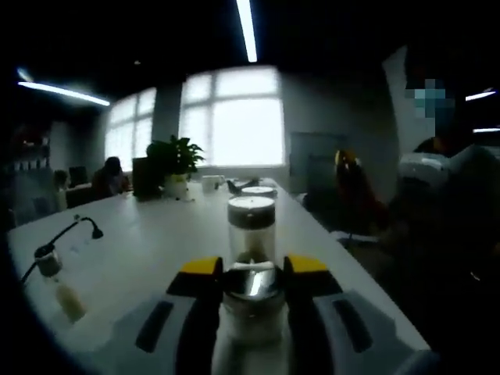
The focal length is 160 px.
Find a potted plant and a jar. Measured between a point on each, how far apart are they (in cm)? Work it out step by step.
Potted plant: pixel (174, 158), depth ~ 88.0 cm
Jar: pixel (251, 214), depth ~ 16.6 cm
Offset across the image ~ 50.9 cm
Depth offset = 88.0 - 16.6 = 71.4 cm
Distance = sqrt(offset across the image**2 + depth offset**2) = sqrt(50.9**2 + 71.4**2) = 87.7 cm
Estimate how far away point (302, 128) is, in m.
2.40
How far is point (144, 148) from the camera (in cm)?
268.7
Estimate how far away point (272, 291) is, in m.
0.10
